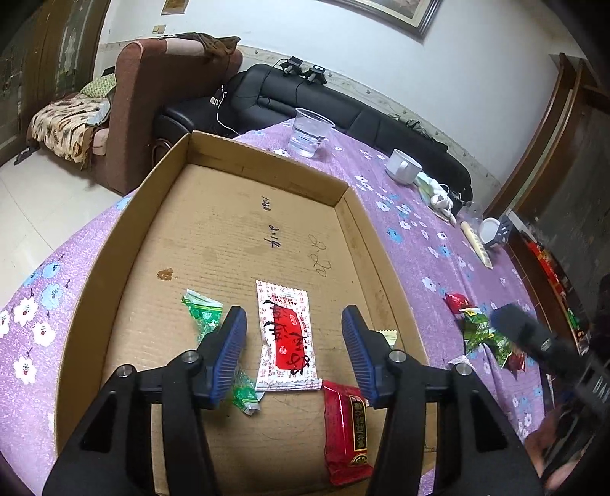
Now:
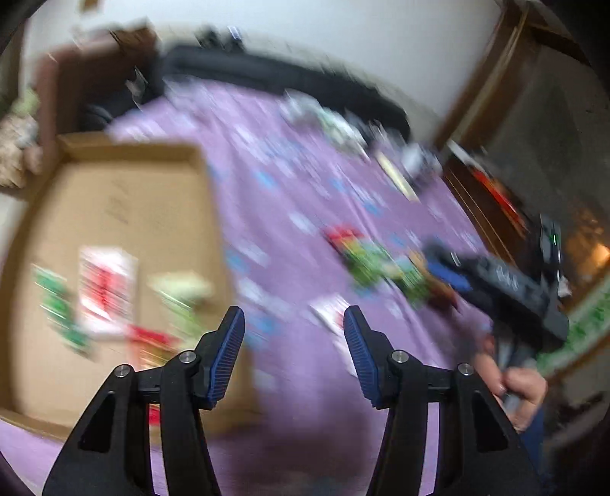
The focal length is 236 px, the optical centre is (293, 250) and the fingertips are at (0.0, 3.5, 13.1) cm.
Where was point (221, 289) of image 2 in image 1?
[410, 343]
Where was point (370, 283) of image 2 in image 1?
[476, 346]
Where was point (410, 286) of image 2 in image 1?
[501, 349]
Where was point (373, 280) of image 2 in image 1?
[478, 344]
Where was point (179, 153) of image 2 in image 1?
[329, 185]
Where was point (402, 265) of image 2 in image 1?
[494, 331]
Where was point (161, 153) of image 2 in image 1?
[307, 178]
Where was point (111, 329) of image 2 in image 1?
[300, 384]
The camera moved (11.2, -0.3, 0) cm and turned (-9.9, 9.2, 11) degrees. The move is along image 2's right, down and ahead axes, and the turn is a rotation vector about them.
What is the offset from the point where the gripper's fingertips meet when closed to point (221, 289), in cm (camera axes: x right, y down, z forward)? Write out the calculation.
Match in image 1: (410, 343)
Lens distortion: too large to triangulate
Depth by eye: about 15.6 cm
Right of the camera: about -5.0 cm
Down from the camera: about 2.7 cm
From the fingertips = (right, down, depth) - fingertips = (-5.0, 2.7, 15.6) - (0.0, 3.5, 13.1) = (-5.0, -0.8, 2.5) cm
Between the fingers? no
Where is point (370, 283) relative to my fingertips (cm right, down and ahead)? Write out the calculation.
Match in image 1: (476, 346)
Lens distortion: too large to triangulate
Depth by eye: about 24.5 cm
Right of the camera: about 8.4 cm
Down from the camera: about 3.6 cm
From the fingertips = (right, down, depth) - fingertips = (8.4, 3.6, 24.5) - (0.0, 3.5, 13.1) = (8.4, 0.1, 11.4) cm
Between the fingers? no
